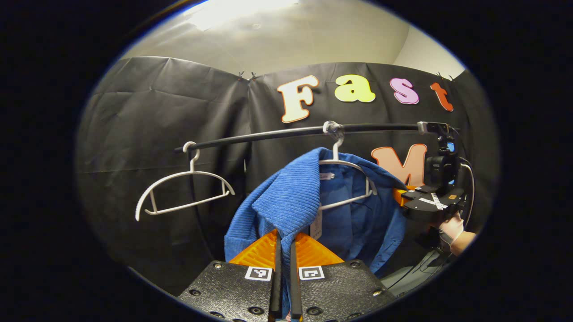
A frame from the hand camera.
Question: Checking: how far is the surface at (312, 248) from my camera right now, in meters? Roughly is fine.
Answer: Approximately 0.09 meters.

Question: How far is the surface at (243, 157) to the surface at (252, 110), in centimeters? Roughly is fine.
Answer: About 37 centimeters.

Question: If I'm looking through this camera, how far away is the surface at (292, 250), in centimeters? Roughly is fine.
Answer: About 9 centimeters.

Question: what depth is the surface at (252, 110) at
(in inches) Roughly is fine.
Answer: Maybe 34 inches.

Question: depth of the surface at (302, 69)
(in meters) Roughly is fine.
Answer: About 0.76 meters from the camera.

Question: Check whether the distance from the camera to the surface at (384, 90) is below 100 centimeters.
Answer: Yes.

